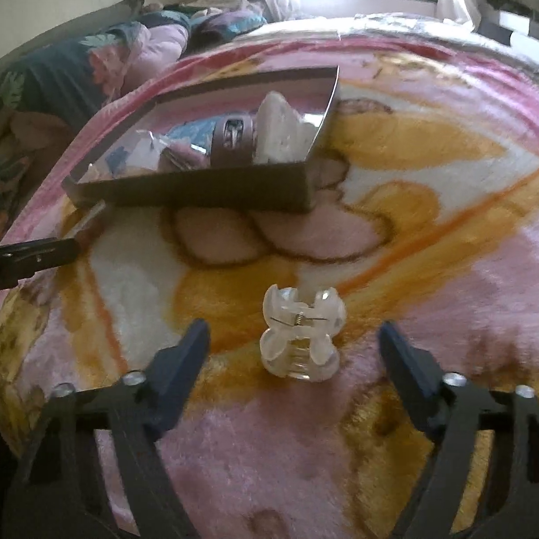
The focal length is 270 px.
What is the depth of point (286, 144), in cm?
17.4
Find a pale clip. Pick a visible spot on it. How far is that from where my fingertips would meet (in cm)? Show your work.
Where the fingertips would meet: pixel (296, 329), depth ≈ 12.9 cm
Pale clip: pixel (312, 357), depth ≈ 10.3 cm
Forward = object depth − fingertip depth = 10.3 − 12.9 = -2.6 cm
Right of the fingertips ≈ 0.6 cm
Down from the fingertips ≈ 0.5 cm
Distance = √(forward² + right² + down²) = √((-2.6)² + 0.6² + 0.5²) = 2.7 cm
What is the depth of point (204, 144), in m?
0.26
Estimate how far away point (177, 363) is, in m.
0.08
